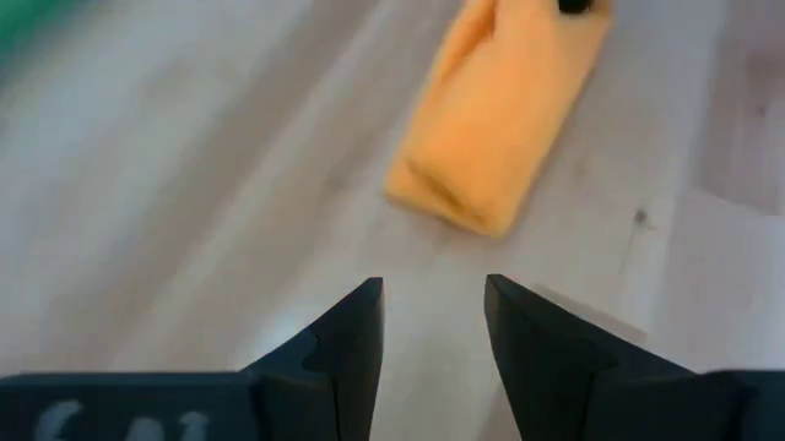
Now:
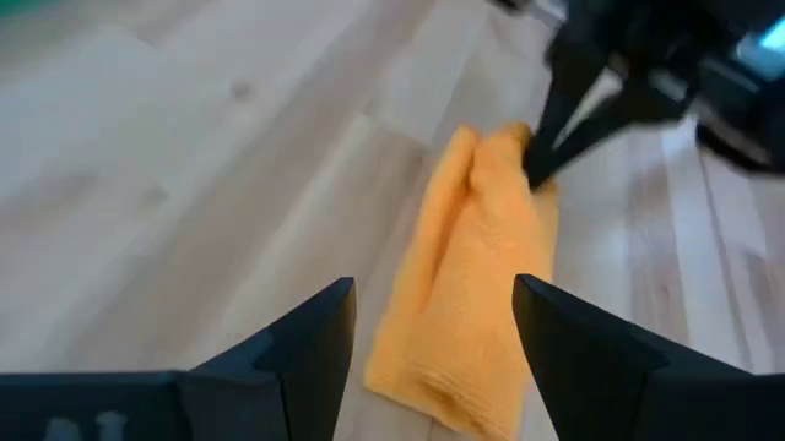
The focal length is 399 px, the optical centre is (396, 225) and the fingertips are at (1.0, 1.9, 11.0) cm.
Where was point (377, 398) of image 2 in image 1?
[395, 208]
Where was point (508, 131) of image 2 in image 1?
out of view
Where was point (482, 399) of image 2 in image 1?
[483, 196]
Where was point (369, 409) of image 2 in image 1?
[390, 219]
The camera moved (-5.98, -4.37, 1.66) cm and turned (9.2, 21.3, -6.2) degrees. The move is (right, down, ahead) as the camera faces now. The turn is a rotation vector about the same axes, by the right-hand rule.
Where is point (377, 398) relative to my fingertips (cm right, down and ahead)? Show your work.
Match in image 1: (395, 208)
Lens distortion: small
With the camera's turn undone = (395, 208) rotated by (-9.2, -21.3, 6.2) degrees = (237, 265)
Shift in x = 237 − 377 = -140 px
Pixels from centre = 237 − 396 = -159 px
Depth = (focal length × move right − pixels from centre × move ahead) / shift = (399 × (-5.98) − (-159) × 1.66) / (-140) = (-2386.02 − (-263.94)) / (-140) = -2122.08 / (-140) = 15.2 cm
Right of the camera = (x − centre x) × depth / focal length = (377 − 396) × 15.2 / 399 = -0.7 cm
Down from the camera = (y − centre y) × depth / focal length = (398 − 225) × 15.2 / 399 = 6.6 cm
From the fingertips = (right, down, depth) − fingertips = (-0.7, 6.6, 15.2) − (1.0, 1.9, 11.0) = (-1.7, 4.7, 4.2) cm
Between the fingers? no
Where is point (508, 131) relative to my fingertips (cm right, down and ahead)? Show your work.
Match in image 1: out of view, so can't triangulate
Depth by eye ≈ 22.9 cm
Right of the camera = (x − centre x) × depth / focal length = (508 − 396) × 22.9 / 399 = 6.4 cm
Down from the camera = (y − centre y) × depth / focal length = (131 − 225) × 22.9 / 399 = -5.4 cm
From the fingertips = (right, down, depth) − fingertips = (6.4, -5.4, 22.9) − (1.0, 1.9, 11.0) = (5.4, -7.3, 11.9) cm
Between the fingers? no
